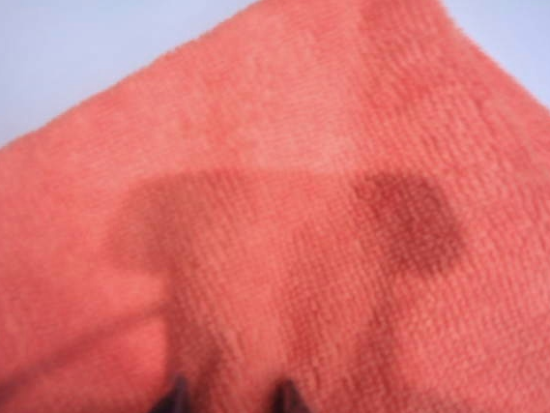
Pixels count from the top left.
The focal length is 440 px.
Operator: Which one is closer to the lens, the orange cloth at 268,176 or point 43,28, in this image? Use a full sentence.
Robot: Of the orange cloth at 268,176 and point 43,28, the lower depth value goes to the orange cloth at 268,176.
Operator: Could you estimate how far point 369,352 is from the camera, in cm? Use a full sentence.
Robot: The z-distance from the camera to point 369,352 is 10.0 cm.
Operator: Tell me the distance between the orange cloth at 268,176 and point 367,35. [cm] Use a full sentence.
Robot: A straight line from the orange cloth at 268,176 to point 367,35 would be 4.8 cm long.
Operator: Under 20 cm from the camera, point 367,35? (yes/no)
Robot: Yes.
